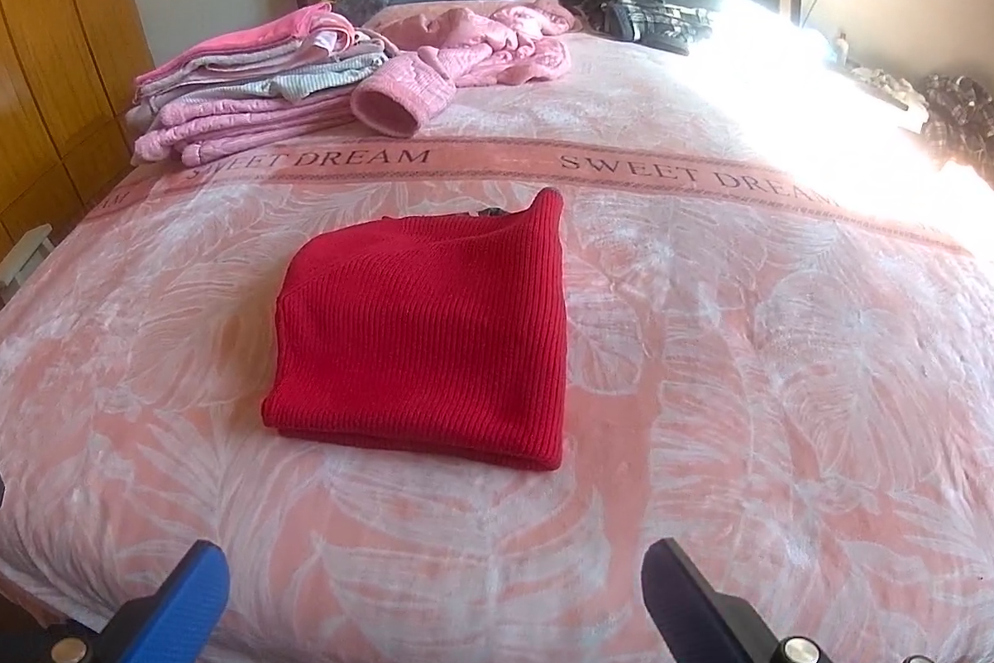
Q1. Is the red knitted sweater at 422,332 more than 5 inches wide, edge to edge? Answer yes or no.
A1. Yes

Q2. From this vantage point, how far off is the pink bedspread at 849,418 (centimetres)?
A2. ~31.3 centimetres

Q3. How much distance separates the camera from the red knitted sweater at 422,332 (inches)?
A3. ~14.5 inches

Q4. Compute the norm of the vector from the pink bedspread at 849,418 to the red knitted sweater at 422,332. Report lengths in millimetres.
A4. ~358 millimetres

